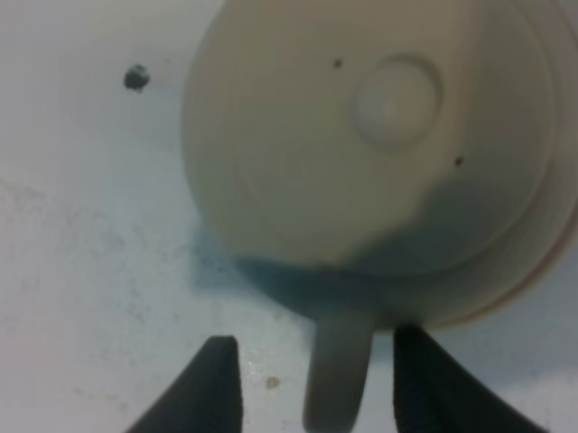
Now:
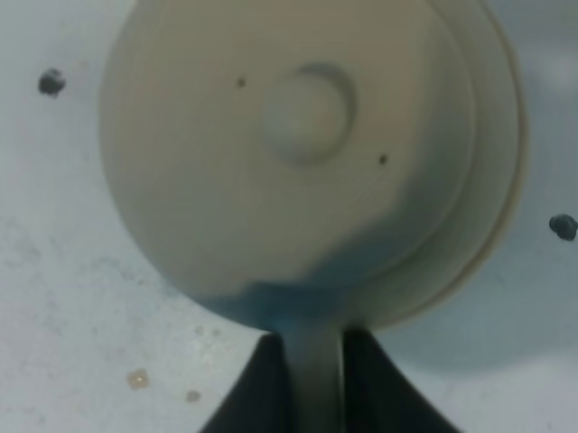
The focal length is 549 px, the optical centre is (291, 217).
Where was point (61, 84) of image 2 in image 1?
[146, 79]
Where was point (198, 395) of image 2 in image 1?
[274, 383]
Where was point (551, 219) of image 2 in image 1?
out of view
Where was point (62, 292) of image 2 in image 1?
[144, 280]
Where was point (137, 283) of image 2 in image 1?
[215, 271]
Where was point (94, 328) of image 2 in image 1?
[173, 315]
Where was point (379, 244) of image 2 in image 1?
[461, 231]
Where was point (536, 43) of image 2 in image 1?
out of view
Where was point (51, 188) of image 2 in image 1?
[134, 179]
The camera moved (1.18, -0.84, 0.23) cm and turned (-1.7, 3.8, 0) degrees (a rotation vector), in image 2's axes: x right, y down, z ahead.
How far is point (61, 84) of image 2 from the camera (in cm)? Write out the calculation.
In image 1: (146, 79)
Lens distortion: small
With the camera's turn undone = (146, 79) rotated by (1.7, -3.8, 0) degrees = (105, 59)
Disparity in x = 105 - 61 = 44 px
Pixels from centre = 105 - 291 = -186 px
Depth = (focal length × move right - pixels from centre × move ahead) / disparity = (549 × 1.18 - (-186) × 0.23) / 44 = (647.82 - (-42.78)) / 44 = 690.6 / 44 = 15.7 cm
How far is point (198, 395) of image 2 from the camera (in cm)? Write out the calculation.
In image 1: (274, 383)
Lens distortion: small
With the camera's turn undone = (274, 383) rotated by (1.7, -3.8, 0) degrees = (238, 366)
Disparity in x = 238 - 198 = 40 px
Pixels from centre = 238 - 291 = -53 px
Depth = (focal length × move right - pixels from centre × move ahead) / disparity = (549 × 1.18 - (-53) × 0.23) / 40 = (647.82 - (-12.19)) / 40 = 660.01 / 40 = 16.5 cm
